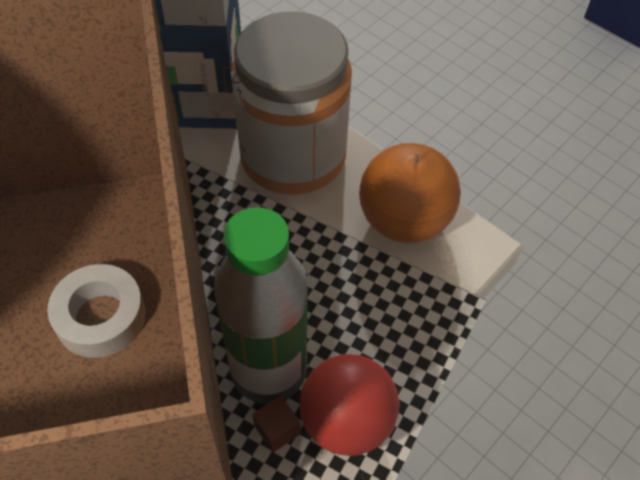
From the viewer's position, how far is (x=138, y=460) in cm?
31.2

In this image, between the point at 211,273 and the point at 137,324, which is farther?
the point at 211,273

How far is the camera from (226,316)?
0.39m

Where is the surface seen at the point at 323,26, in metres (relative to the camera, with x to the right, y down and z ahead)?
(0.002, -0.139, 0.497)

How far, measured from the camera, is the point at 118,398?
46.3 centimetres

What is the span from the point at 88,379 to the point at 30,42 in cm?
20.3

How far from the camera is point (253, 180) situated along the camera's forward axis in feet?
1.82

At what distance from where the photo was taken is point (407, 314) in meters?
0.50

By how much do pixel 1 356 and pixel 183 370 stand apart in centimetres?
11.4

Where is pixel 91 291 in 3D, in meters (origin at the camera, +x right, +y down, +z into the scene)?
(-0.148, 0.033, 0.495)

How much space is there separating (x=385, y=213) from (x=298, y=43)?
0.12 meters

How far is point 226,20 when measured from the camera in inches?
20.02

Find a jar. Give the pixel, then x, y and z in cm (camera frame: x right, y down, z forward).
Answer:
[292, 101], at (-1.7, -8.6, 47.5)

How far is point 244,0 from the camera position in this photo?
2.03 meters

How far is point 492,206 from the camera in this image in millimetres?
1665

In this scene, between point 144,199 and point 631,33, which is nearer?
point 144,199

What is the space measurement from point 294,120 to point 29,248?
0.665 ft

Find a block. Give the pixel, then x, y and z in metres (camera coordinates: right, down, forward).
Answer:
(277, 424), at (-0.024, 0.106, 0.438)

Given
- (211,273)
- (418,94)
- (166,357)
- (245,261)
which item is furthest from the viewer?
(418,94)
